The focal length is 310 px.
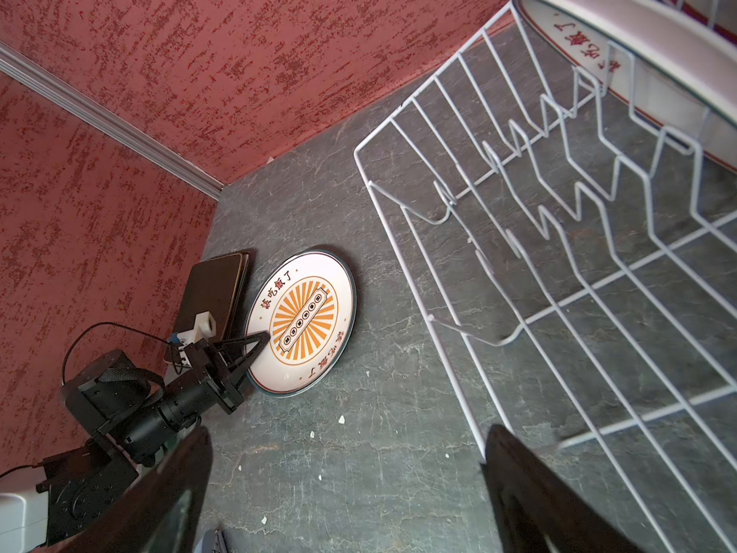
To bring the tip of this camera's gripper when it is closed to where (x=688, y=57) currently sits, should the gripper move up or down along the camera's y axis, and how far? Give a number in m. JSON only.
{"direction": "up", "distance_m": 0.134}

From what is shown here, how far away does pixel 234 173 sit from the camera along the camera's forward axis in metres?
0.798

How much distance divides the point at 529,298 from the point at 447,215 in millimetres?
125

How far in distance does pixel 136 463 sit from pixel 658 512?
492 mm

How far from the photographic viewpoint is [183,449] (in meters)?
0.081

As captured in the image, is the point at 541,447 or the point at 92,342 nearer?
the point at 541,447

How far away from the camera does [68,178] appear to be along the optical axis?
58.6cm

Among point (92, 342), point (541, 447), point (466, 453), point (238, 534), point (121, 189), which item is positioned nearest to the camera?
point (541, 447)

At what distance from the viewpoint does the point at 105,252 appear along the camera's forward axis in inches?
24.66

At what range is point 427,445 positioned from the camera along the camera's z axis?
0.998 ft

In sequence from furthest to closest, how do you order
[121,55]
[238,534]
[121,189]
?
[121,189] > [121,55] > [238,534]

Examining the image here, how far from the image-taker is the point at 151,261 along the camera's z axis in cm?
70.0

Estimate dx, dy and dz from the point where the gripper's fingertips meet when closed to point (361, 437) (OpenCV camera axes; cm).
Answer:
(0.0, 11.7, 25.0)

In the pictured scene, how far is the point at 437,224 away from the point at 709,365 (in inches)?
9.31

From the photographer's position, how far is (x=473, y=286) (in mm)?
330

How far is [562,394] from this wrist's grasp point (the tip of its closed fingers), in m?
0.234

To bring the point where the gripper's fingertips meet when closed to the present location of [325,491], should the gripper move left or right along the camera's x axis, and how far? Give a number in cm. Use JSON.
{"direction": "left", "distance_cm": 4.0}

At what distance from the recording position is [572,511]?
6.5cm

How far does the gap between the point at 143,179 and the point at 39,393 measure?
18.14 inches

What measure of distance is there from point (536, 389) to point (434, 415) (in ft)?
0.305

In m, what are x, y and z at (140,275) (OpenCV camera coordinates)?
(-0.531, -0.003, 0.679)

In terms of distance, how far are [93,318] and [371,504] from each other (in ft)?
2.135

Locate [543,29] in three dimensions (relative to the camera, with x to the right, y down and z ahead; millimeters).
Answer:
(142, -190, 264)

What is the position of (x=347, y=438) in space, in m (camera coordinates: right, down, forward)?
(-0.026, 0.171, 0.355)

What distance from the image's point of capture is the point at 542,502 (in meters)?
0.069

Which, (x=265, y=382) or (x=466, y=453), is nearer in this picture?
(x=466, y=453)

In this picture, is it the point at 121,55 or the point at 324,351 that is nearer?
the point at 324,351
